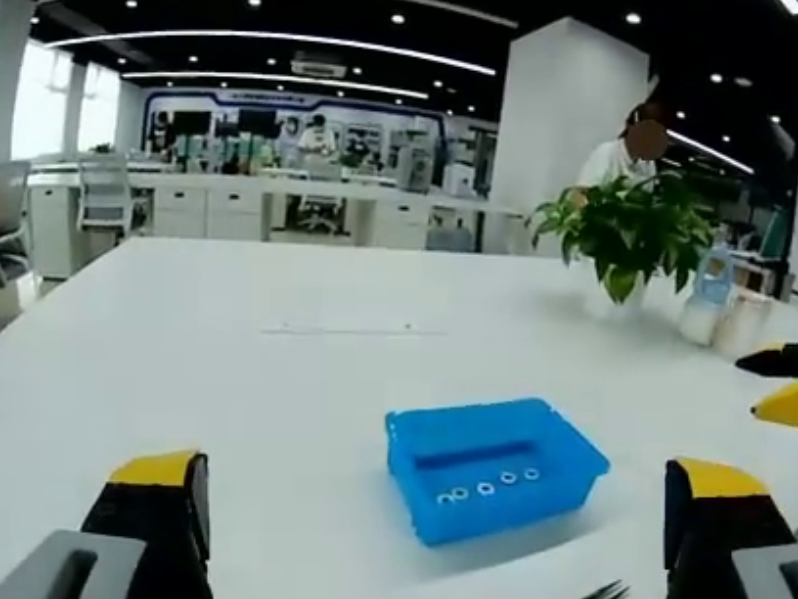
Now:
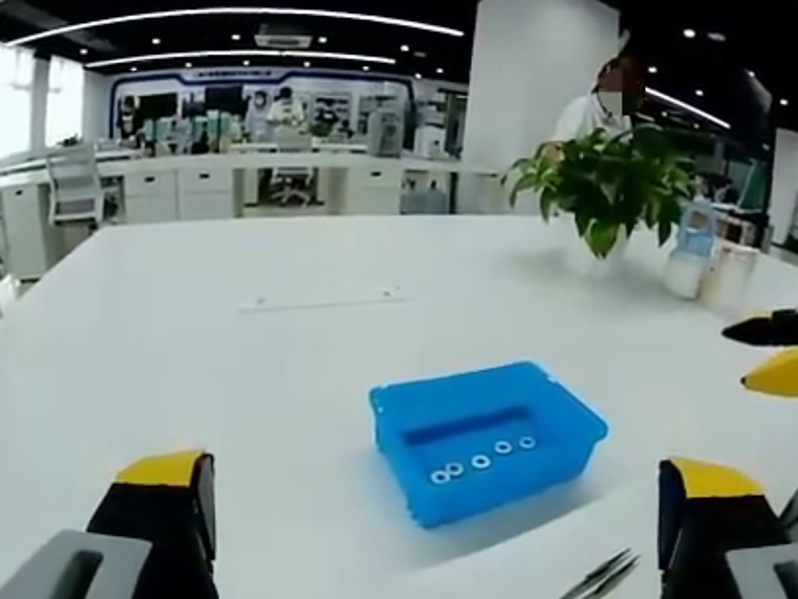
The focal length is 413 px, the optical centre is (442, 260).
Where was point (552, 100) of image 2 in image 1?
[580, 143]
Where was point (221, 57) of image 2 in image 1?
[256, 80]
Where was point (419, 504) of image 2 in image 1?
[424, 522]
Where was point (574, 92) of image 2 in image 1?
[601, 136]
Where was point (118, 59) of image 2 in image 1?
[154, 73]
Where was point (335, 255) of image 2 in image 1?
[359, 285]
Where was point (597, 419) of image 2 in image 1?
[600, 456]
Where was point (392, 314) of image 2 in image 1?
[411, 345]
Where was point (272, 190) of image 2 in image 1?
[300, 217]
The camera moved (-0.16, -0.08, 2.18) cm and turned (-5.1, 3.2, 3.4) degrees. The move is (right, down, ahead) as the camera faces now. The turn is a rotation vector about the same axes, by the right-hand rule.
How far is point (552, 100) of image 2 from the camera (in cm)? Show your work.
Same point in image 1: (580, 143)
Lens distortion: too large to triangulate
Depth ≈ 294.5 cm
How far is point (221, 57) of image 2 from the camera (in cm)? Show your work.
Same point in image 1: (256, 80)
Lens distortion: too large to triangulate
Depth ≈ 448.8 cm
